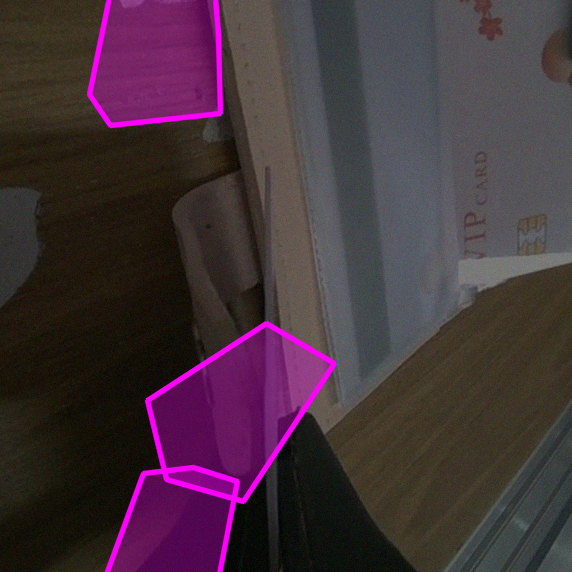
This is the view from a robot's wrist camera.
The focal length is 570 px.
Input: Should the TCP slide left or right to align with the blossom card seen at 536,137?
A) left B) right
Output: B)
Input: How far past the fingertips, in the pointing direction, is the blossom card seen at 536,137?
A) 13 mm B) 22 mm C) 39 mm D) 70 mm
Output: D)
